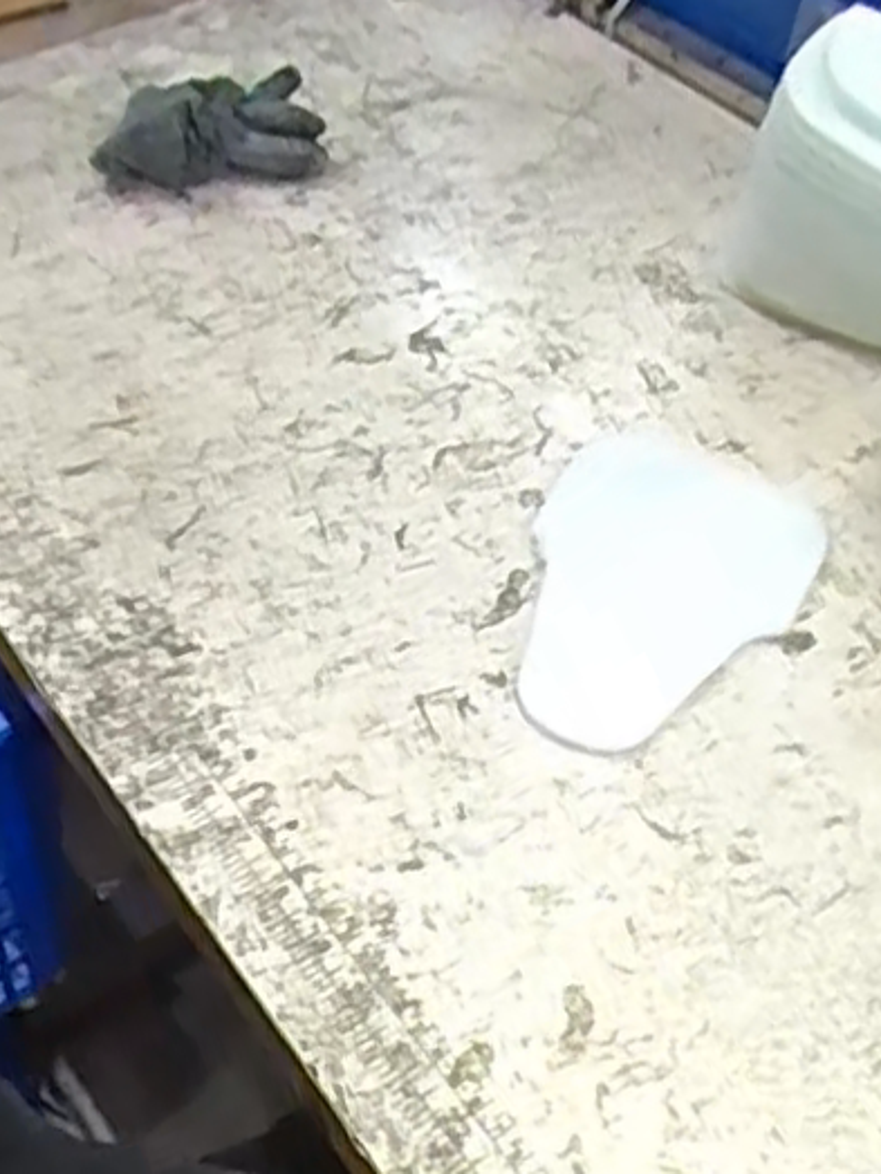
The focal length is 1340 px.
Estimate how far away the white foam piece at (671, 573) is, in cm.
56.3
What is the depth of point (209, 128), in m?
0.716
